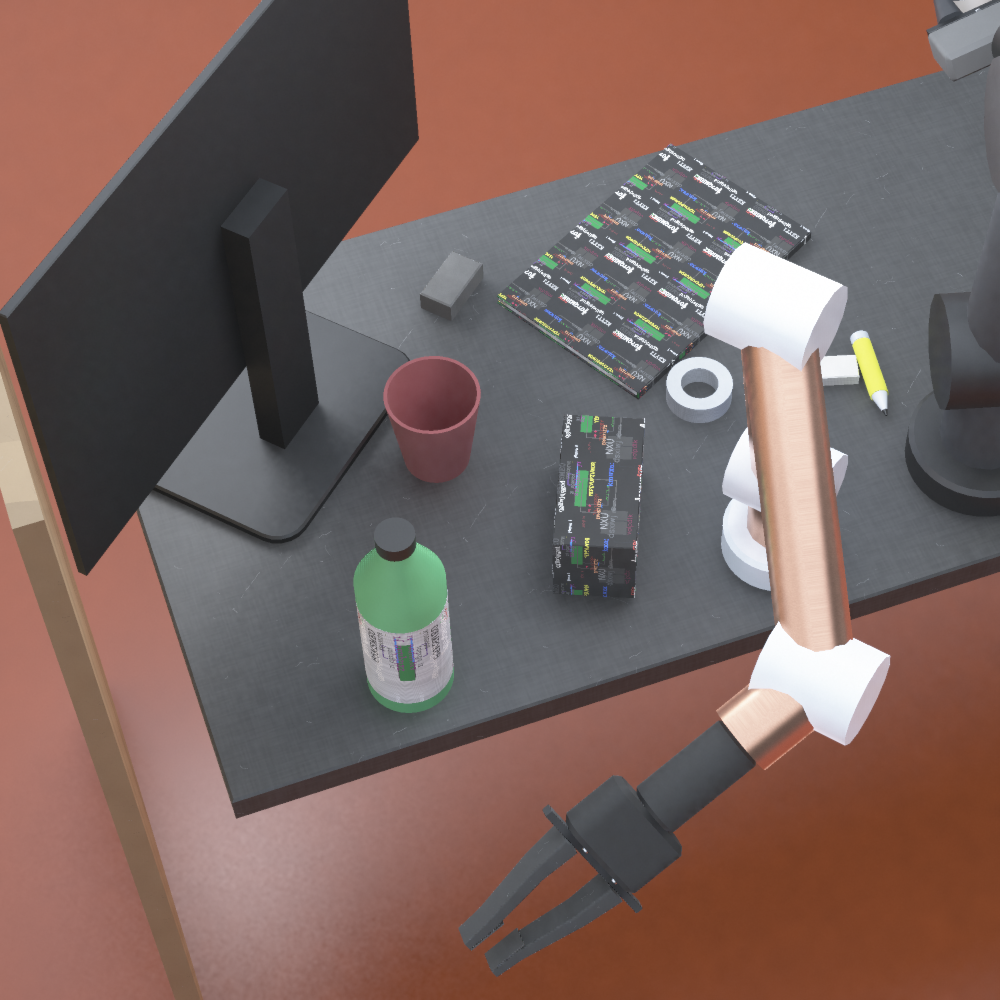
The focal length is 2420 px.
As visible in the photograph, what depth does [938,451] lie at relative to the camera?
198.0cm

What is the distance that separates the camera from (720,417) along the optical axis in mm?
2049

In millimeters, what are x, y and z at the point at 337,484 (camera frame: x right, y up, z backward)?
(-135, 13, -2017)

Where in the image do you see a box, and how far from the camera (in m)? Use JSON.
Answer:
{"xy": [598, 506], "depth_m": 1.913}

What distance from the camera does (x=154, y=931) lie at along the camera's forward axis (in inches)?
77.11

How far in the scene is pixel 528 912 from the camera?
8.113 feet

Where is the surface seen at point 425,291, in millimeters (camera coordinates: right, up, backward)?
(-65, 181, -2108)

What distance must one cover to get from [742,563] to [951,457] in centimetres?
19.9

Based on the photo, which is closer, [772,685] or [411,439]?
[772,685]

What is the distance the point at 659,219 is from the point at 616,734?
0.656 meters

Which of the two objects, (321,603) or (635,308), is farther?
(635,308)

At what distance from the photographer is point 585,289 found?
6.955ft

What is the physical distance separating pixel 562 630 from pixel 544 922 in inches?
12.04

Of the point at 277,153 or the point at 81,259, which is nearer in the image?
the point at 81,259

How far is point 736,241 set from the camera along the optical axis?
2.146 meters

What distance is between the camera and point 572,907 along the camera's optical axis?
1694mm

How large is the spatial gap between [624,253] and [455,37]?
112.5cm

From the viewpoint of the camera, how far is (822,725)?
5.403ft
